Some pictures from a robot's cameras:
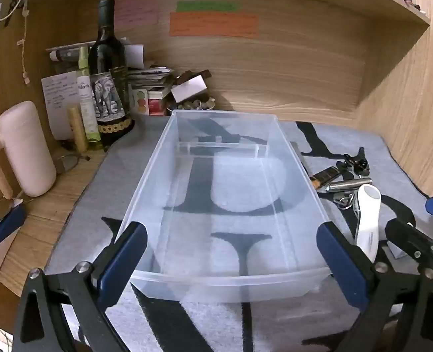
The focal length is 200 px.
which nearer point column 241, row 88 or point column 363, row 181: point column 363, row 181
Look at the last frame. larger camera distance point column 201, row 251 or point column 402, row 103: point column 402, row 103
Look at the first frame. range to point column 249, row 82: 17.7 inches
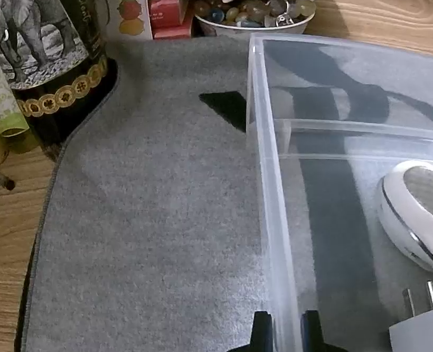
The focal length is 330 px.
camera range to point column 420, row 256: 5.1 inches
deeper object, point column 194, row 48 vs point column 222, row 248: point column 194, row 48
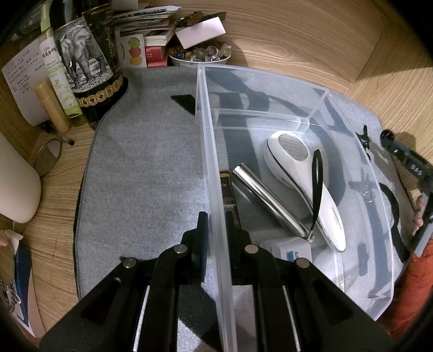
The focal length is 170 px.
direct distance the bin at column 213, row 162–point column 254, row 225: 3.4 inches
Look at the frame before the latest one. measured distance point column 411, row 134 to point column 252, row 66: 4.7 inches
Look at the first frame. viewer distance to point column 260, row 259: 7.5 inches
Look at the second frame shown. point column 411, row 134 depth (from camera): 7.2 inches
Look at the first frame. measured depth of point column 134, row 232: 3.9 inches
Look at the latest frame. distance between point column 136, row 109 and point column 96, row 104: 2.2 inches
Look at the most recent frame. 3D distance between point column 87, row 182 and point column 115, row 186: 1.4 inches
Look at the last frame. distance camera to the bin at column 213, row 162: 3.4 inches
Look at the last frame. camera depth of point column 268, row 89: 5.9 inches
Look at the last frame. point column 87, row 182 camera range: 5.3 inches
